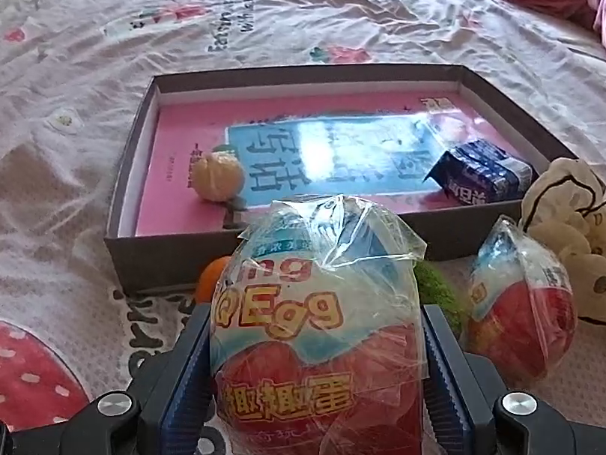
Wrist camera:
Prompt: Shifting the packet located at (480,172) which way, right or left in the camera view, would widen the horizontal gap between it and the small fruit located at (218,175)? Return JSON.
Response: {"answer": "right"}

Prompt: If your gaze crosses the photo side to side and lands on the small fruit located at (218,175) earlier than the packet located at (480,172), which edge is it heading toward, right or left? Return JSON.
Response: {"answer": "right"}

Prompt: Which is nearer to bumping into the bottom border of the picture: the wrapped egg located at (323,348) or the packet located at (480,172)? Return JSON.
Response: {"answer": "the wrapped egg"}

